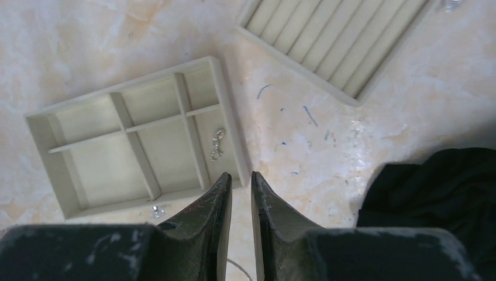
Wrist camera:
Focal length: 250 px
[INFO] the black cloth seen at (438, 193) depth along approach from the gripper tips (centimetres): 2.3
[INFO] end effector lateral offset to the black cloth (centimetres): right by 16.6
